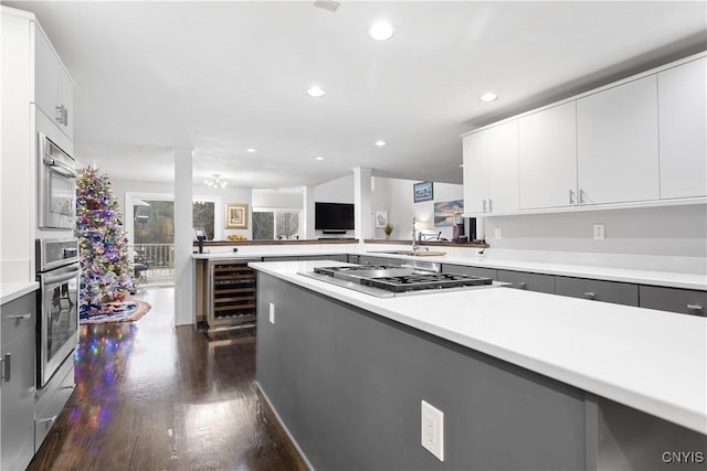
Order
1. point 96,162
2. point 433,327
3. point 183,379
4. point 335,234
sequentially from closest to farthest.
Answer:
point 433,327, point 183,379, point 96,162, point 335,234

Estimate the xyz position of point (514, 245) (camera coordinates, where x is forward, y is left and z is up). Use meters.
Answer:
(3.61, -1.60, -0.10)

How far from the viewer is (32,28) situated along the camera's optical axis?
6.05ft

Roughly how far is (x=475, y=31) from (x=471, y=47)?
18 centimetres

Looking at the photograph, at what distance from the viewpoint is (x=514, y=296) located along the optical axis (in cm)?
130

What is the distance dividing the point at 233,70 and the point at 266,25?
63 cm

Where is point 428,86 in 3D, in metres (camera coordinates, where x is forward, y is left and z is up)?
(2.84, -0.58, 1.16)

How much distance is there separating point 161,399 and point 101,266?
154 inches

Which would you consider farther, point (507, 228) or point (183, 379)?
point (507, 228)

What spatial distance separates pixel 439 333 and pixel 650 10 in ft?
7.13

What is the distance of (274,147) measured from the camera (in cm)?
480

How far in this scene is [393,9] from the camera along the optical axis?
1877 mm

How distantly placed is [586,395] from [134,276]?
792cm

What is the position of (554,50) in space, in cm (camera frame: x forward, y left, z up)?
(226, -125, 116)

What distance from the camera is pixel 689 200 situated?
215 cm

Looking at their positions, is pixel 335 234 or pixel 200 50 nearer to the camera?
pixel 200 50

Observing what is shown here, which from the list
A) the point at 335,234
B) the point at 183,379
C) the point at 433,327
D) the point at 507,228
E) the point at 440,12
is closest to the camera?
the point at 433,327

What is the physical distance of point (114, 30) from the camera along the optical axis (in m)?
2.08

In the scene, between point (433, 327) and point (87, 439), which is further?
point (87, 439)

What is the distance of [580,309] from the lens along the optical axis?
42.4 inches

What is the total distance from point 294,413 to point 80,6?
94.0 inches

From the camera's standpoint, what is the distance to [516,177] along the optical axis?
126 inches

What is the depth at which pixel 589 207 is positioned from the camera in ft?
8.78
